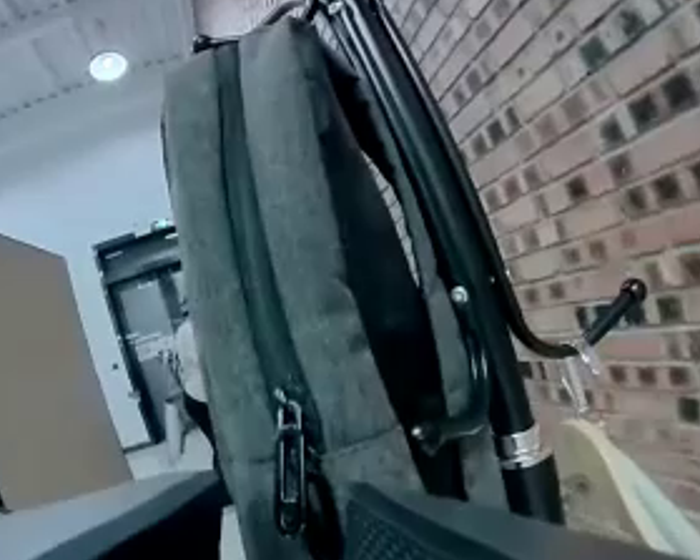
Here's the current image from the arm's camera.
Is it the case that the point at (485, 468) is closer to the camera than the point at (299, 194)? no
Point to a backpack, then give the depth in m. (252, 287), 0.122 meters
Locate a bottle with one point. I can't find the bottle in this picture.
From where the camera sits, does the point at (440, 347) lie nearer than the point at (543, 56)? yes
